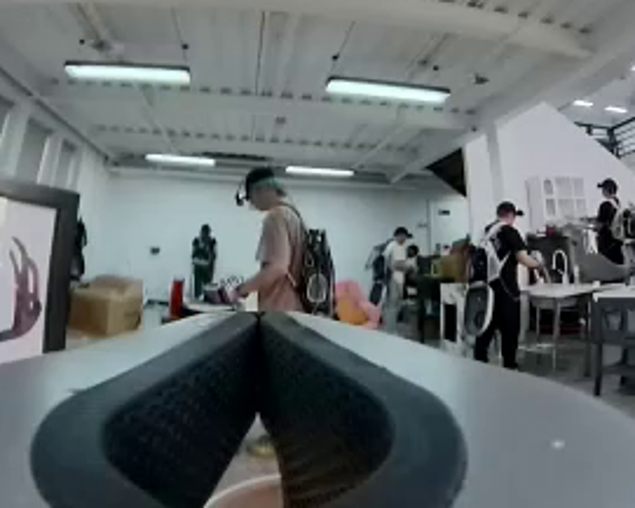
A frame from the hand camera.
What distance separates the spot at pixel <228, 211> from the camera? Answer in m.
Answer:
About 5.353 m.
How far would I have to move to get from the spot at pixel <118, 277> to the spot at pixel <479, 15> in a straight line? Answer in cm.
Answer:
About 483.6 cm.
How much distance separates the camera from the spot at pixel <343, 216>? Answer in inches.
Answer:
About 223.3 in.
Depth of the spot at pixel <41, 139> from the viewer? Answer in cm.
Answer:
About 371.3 cm.
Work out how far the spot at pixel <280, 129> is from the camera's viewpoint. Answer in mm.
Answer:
About 4695 mm.
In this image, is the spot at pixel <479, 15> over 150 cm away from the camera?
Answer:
Yes.
